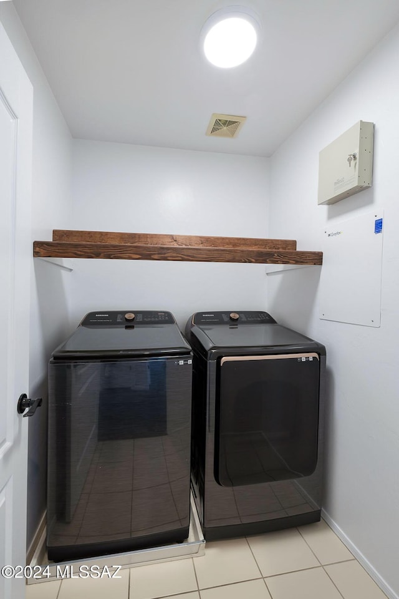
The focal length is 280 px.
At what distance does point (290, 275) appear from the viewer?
2.21 metres

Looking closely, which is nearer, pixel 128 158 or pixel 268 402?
pixel 268 402

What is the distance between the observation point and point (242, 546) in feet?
5.15

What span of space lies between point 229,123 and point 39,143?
130cm

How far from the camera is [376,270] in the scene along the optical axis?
1.40m

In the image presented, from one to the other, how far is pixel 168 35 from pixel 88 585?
105 inches

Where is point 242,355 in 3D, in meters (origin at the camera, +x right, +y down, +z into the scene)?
(0.24, 0.31, 1.56)

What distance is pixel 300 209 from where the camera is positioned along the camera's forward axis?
2111 millimetres

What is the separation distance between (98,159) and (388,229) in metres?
2.17

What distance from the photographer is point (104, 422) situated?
140 cm

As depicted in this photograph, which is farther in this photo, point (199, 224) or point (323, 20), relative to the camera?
point (199, 224)

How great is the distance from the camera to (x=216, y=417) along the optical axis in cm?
154

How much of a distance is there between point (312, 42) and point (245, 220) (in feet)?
4.38

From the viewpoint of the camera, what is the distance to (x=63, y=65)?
155 centimetres

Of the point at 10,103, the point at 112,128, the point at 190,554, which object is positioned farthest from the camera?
the point at 112,128

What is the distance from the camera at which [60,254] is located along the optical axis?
1.49 meters

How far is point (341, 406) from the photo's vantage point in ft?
5.36

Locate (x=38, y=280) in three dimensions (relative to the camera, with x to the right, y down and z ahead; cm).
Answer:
(-90, -11, 158)

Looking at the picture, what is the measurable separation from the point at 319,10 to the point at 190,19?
57 centimetres

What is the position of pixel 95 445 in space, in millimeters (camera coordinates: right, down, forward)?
(-518, 722, 1396)

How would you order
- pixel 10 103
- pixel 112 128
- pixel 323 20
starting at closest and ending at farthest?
pixel 10 103 → pixel 323 20 → pixel 112 128

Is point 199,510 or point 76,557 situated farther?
point 199,510

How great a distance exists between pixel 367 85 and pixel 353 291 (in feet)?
3.52
